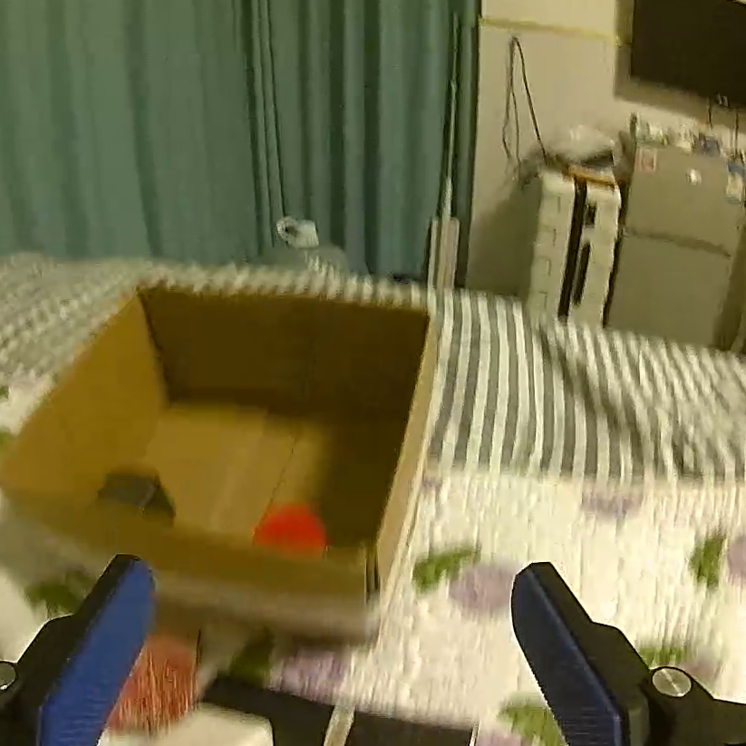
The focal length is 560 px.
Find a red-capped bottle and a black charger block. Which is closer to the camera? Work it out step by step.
Red-capped bottle: at (291, 529), depth ≈ 28.0 cm
Black charger block: at (137, 491), depth ≈ 34.7 cm
Depths: 28.0 < 34.7
Answer: red-capped bottle
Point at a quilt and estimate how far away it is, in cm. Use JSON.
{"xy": [653, 623], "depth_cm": 29.4}
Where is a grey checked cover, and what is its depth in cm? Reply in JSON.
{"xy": [608, 387], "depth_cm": 43.2}
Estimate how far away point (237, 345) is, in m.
0.41
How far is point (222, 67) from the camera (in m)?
1.82
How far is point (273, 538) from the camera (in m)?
0.28
